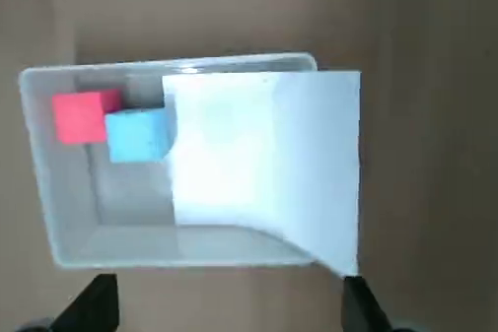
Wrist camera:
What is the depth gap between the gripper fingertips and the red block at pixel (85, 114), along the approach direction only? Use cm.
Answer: 30.5
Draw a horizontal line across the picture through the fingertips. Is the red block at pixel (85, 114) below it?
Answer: no
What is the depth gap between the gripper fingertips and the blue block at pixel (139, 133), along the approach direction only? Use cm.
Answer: 30.7
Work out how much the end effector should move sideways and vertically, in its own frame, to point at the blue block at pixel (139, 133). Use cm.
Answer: left: 13.3 / up: 4.0
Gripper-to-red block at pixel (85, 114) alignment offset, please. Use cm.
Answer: left: 19.7 / up: 6.3
